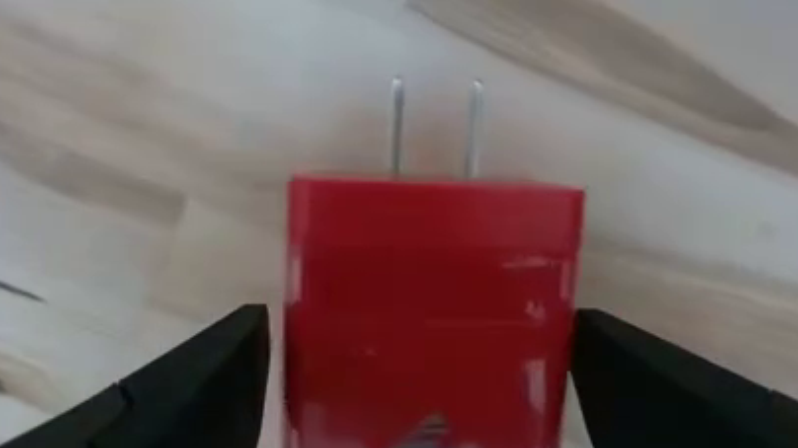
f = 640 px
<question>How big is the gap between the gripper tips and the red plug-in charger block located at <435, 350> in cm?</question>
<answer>1.1 cm</answer>
